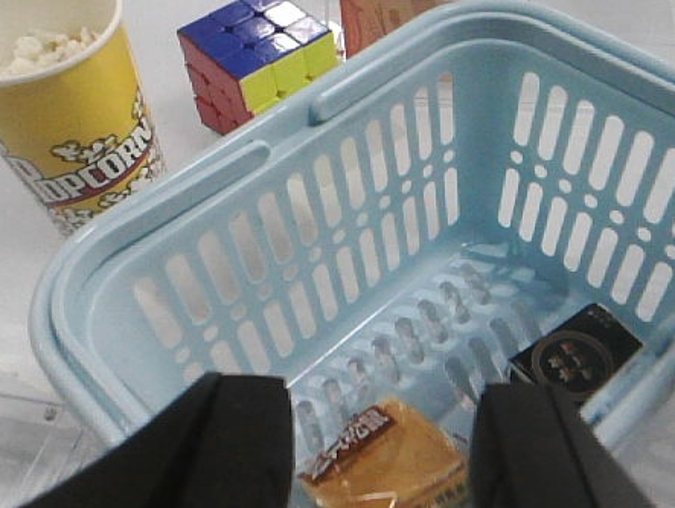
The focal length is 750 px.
Pixel (499, 412) — depth? A rough figure will do.
=> I'd estimate 103 millimetres.
need distance pixel (413, 267) to pixel (428, 188)
A rough figure will do.
=> They're about 61 millimetres apart.
Depth to pixel (198, 385), please. A rough figure will do.
=> Its depth is about 112 millimetres.
What's the depth to pixel (540, 51)? A rough figure will do.
=> That's 413 millimetres.
How far do you reckon pixel (198, 385) is from pixel (427, 266)? A rough figure will do.
=> Looks like 423 millimetres.
Has pixel (427, 266) got more than 700 millimetres of space between it and the camera? (Y/N)
=> N
i need the depth for pixel (431, 400)
A rough figure will do.
=> Depth: 467 millimetres.
